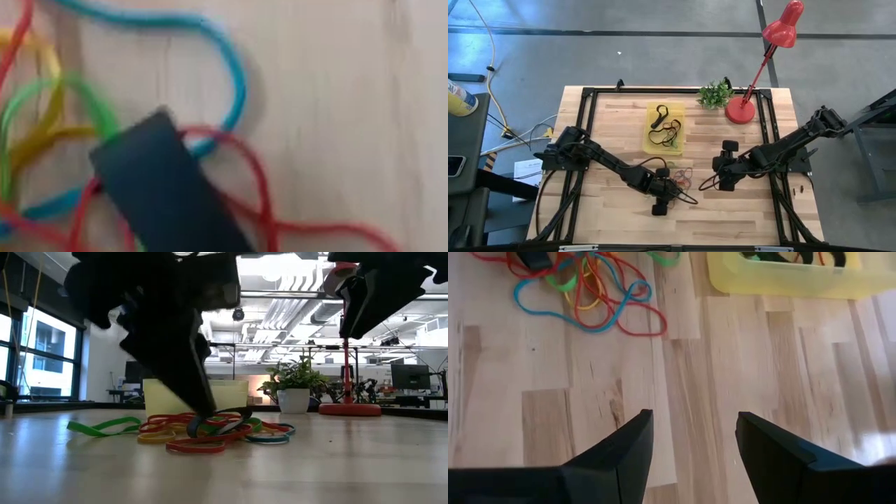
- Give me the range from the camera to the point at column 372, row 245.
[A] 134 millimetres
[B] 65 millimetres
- A
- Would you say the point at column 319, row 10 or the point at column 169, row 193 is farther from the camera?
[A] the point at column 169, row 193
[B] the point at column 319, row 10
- B
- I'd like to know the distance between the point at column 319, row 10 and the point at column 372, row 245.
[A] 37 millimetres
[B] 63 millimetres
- B
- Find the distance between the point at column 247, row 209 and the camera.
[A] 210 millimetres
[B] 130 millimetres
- B
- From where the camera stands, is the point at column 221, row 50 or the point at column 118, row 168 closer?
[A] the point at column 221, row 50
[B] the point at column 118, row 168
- B
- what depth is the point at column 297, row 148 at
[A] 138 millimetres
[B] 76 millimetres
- A
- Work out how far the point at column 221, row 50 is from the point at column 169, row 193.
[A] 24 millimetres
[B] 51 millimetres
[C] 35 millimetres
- B
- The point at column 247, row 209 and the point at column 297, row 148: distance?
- 21 millimetres
